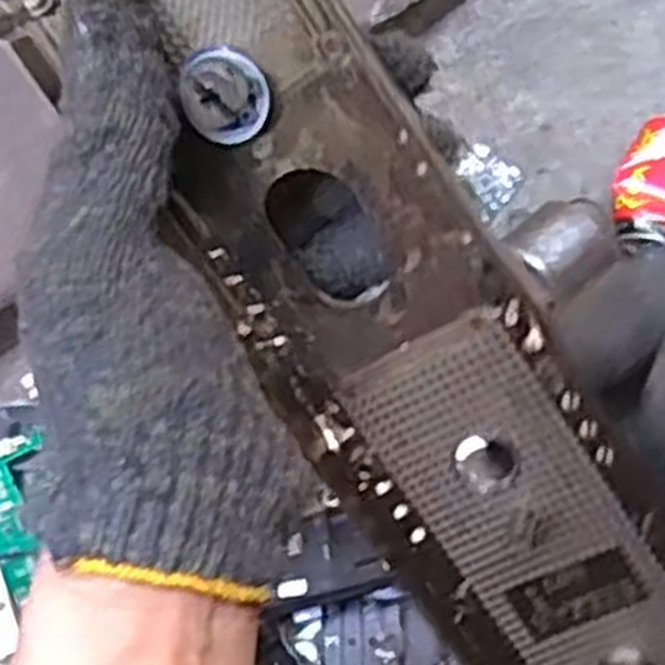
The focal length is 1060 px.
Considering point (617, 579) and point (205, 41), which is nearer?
point (205, 41)

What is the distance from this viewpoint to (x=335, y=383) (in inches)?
11.16

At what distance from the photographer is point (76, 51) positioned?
9.53 inches

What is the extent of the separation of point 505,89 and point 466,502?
63.7 centimetres

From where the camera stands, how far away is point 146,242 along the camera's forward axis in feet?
0.798

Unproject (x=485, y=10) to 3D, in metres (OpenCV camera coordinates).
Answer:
(0.128, -0.269, 0.874)

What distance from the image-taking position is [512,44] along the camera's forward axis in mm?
874

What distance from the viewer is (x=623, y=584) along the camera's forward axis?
289mm

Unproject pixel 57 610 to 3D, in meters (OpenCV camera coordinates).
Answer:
(-0.064, 0.064, 0.248)

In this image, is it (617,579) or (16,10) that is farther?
(617,579)

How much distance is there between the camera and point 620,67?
2.868 feet

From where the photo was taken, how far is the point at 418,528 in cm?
29.6

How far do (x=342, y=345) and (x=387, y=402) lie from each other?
0.020m

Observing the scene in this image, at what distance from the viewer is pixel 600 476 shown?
0.910 ft

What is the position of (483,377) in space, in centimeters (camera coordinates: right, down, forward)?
(3.9, 1.2, 27.3)

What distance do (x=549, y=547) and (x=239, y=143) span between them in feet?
0.451

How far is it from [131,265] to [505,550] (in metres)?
0.132

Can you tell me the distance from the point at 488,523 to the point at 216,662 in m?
0.082

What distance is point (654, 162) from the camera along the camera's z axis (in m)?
0.812

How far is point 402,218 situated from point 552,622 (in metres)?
0.125
